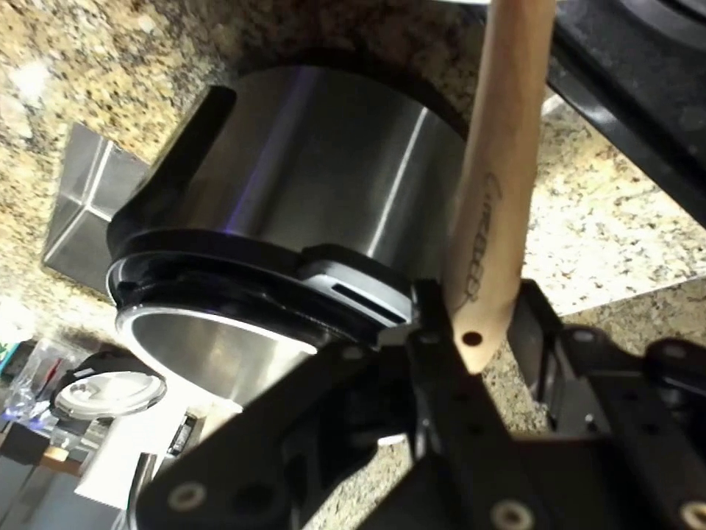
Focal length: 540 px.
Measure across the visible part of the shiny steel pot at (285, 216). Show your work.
True size ~ 25.9 cm
Opposite edges: (182, 376), (393, 89)
Size in pixels = sqrt((393 - 182)**2 + (376 - 89)**2) = 356 px
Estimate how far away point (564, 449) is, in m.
0.09
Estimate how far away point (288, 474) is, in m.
0.09
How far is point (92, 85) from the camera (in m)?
0.49
